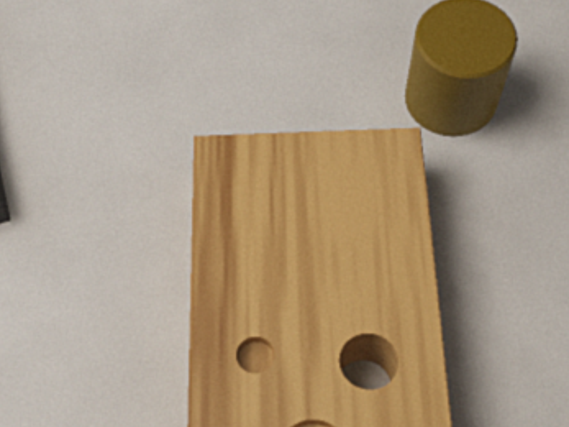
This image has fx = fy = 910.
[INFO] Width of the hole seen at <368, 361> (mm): 16
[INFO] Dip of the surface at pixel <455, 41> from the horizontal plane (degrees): 0
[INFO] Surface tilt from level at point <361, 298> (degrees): 0
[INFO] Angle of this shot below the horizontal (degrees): 63
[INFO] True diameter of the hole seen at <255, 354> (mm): 11
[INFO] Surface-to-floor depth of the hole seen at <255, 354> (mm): 5
